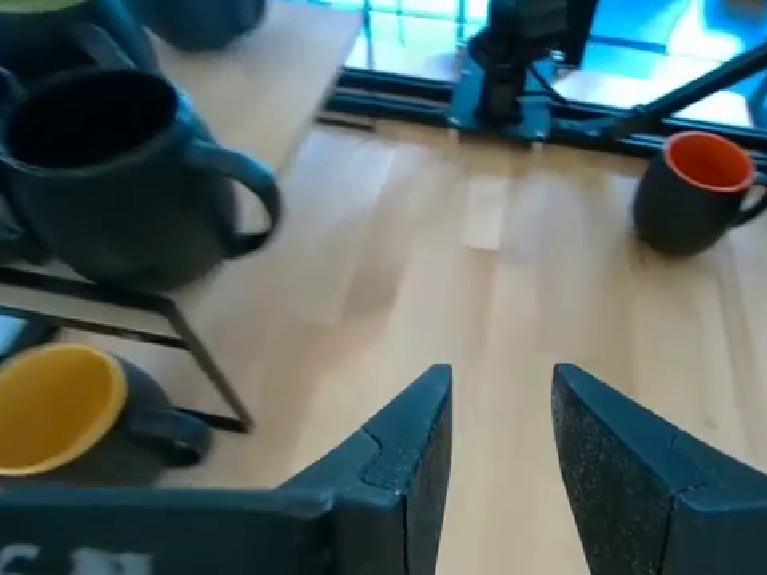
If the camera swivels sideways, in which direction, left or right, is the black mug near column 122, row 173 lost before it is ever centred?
right
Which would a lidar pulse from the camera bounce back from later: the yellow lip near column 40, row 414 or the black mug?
the yellow lip
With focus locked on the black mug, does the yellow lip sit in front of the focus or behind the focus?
behind the focus
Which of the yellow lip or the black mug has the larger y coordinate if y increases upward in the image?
the black mug
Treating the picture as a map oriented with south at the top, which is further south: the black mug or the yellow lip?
the black mug
